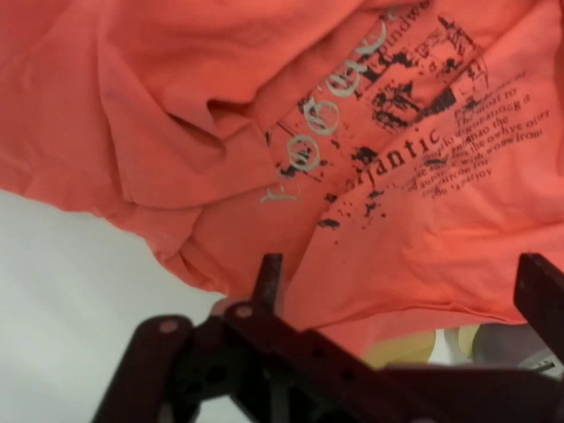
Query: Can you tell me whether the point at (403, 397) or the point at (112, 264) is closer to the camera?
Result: point at (403, 397)
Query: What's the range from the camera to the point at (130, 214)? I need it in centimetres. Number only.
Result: 30.0
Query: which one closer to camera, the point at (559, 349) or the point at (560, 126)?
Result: point at (559, 349)
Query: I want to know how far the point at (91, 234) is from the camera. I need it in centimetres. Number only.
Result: 31.4
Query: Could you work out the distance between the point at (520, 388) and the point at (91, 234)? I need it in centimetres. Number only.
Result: 29.3
